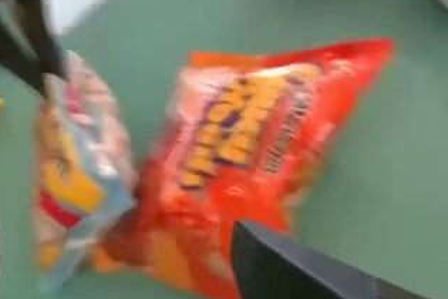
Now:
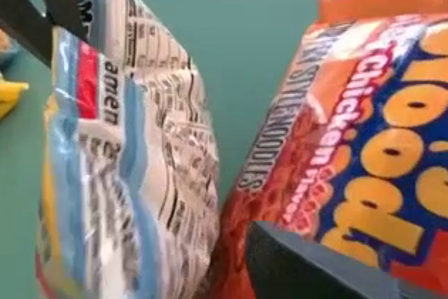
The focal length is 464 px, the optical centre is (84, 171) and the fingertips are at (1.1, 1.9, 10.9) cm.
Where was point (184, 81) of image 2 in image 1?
[108, 101]
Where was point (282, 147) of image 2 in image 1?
[167, 134]
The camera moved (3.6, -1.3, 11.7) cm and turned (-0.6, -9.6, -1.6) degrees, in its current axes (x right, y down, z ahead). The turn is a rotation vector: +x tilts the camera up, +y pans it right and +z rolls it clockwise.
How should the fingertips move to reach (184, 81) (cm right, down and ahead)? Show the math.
Same point in image 1: (108, 101)
Lens distortion: too large to triangulate
Estimated depth ≈ 16.2 cm
Right of the camera = (x - centre x) * depth / focal length = (184 - 84) * 16.2 / 464 = 3.5 cm
Down from the camera = (y - centre y) * depth / focal length = (81 - 171) * 16.2 / 464 = -3.1 cm
Offset = (right, down, depth) - fingertips = (3.5, -3.1, 16.2) - (1.1, 1.9, 10.9) = (2.4, -5.0, 5.3) cm
Is that point where the fingertips would close? no
